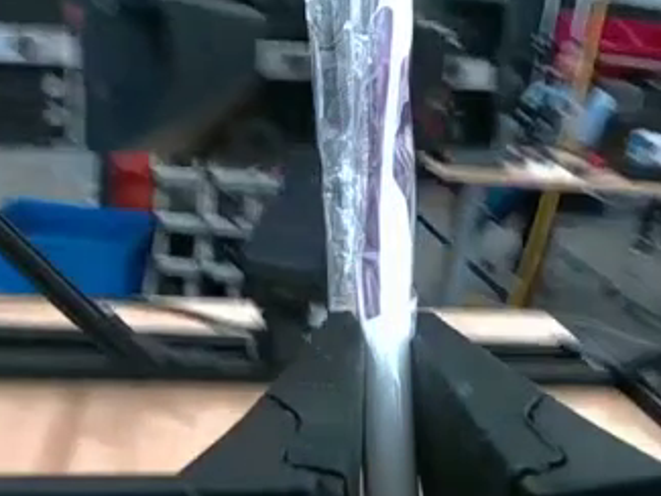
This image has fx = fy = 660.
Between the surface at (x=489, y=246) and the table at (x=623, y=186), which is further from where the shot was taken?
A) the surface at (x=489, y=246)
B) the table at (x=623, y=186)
A)

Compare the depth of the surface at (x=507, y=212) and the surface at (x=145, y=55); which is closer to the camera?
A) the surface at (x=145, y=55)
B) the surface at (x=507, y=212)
A)

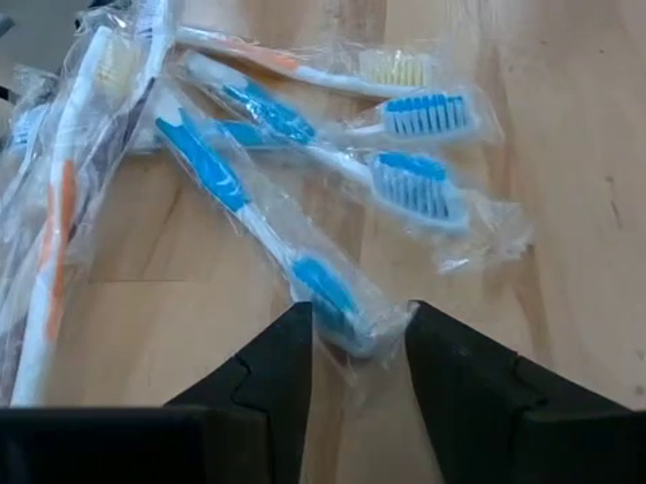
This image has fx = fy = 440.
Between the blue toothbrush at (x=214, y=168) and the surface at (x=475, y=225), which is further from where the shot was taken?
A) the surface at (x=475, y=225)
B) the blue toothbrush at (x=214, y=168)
B)

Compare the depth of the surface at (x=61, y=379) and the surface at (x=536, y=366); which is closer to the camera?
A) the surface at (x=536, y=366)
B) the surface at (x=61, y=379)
A)

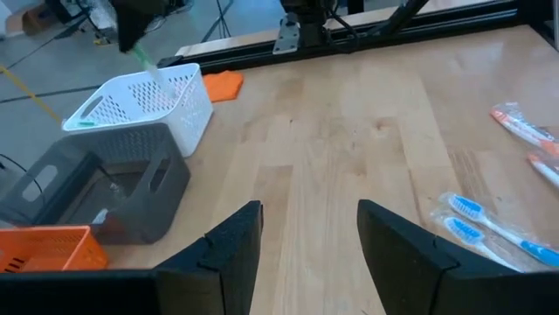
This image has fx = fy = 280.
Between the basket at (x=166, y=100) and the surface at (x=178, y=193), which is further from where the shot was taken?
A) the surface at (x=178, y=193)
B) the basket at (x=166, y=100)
B)

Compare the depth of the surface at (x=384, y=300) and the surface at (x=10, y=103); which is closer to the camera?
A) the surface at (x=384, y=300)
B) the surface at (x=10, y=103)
A)

